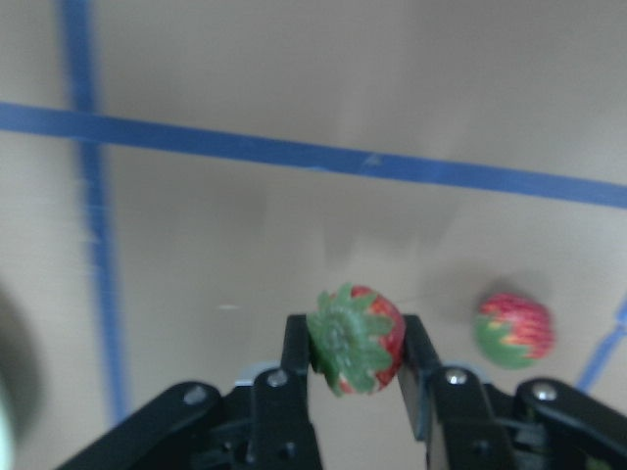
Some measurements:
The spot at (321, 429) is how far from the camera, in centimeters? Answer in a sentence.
The spot at (321, 429) sits 21.5 centimeters from the camera.

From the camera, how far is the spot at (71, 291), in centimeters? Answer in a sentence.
Relative to the camera, the spot at (71, 291) sits at a depth of 17.4 centimeters.

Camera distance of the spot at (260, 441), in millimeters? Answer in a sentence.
The spot at (260, 441) is at a depth of 83 millimeters.

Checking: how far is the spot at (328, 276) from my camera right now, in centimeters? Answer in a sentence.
The spot at (328, 276) lies at roughly 16.7 centimeters from the camera.

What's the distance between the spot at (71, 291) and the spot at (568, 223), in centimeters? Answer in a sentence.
Measured in 3D, the distance from the spot at (71, 291) to the spot at (568, 223) is 19.0 centimeters.

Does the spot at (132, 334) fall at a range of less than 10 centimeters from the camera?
No.

